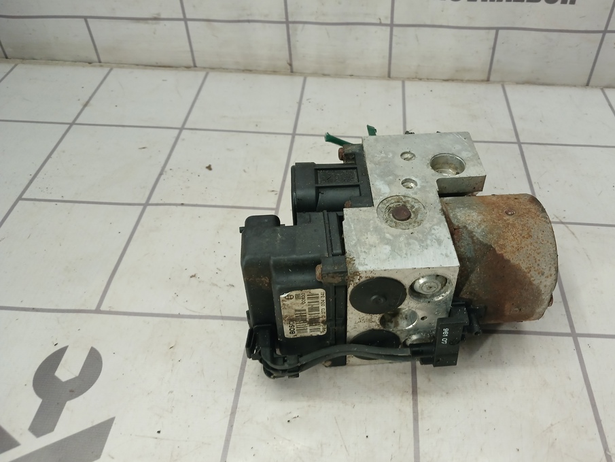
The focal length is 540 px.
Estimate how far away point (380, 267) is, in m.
0.285
